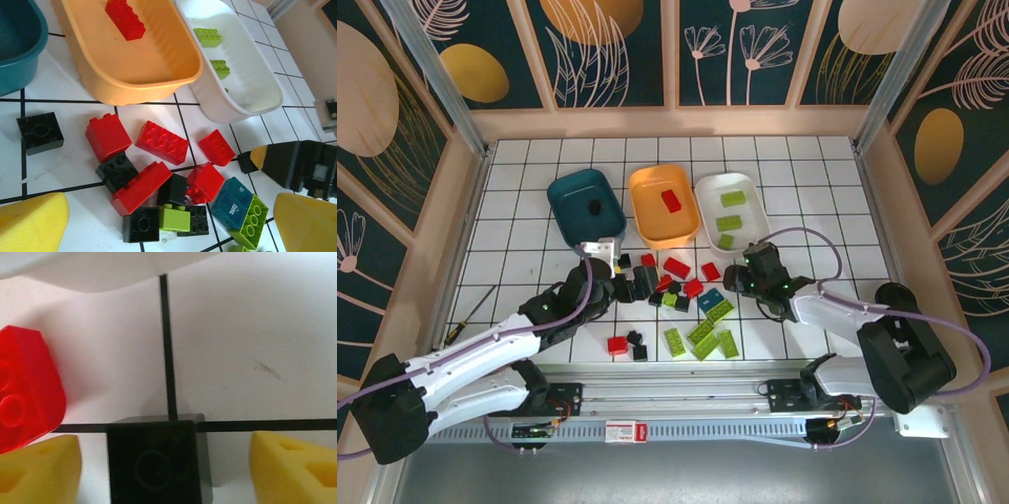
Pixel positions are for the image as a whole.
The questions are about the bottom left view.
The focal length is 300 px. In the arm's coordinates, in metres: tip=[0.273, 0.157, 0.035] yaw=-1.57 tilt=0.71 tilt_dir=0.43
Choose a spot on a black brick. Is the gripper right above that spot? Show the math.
Black brick: pixel (156, 465)
Spot straight below the gripper: (163, 449)
Gap right in the picture ≈ -0.002 m
Gap up in the picture ≈ -0.004 m
Picture right, in the arm's axes = (cos(yaw), sin(yaw)) = (cos(-1.57), sin(-1.57)) = (0.001, -1.000)
Picture up, in the arm's axes = (-sin(yaw), cos(yaw)) = (1.000, 0.001)
Move = gap right · picture right + gap up · picture up = -0.002 · (0.001, -1.000) + (-0.004) · (1.000, 0.001) = (-0.004, 0.002) m
New position = tip + move = (0.273, 0.157) + (-0.004, 0.002) = (0.269, 0.159) m
Distance to move = √((-0.004)² + 0.002²) = 0.004 m
Lined up (within 0.02 m)? 0.004 < 0.02, so yes
